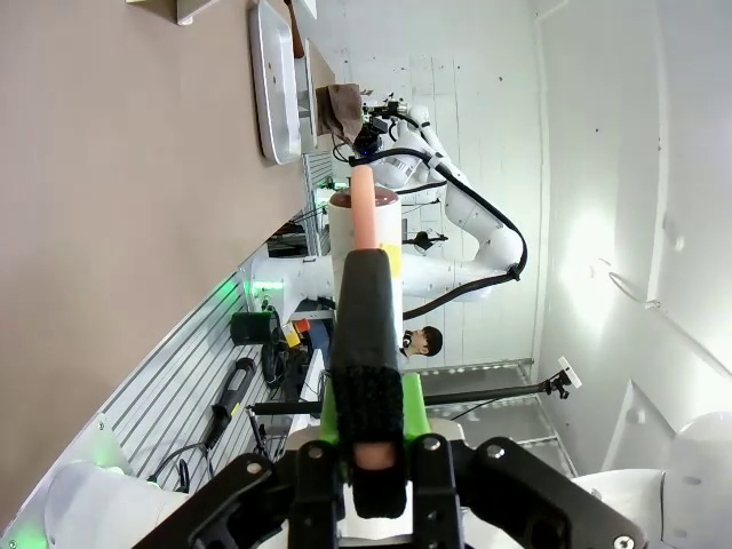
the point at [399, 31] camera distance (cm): 356
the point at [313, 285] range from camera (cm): 107
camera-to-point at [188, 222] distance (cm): 46
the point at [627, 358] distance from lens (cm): 259
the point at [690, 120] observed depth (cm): 170
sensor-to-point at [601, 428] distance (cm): 292
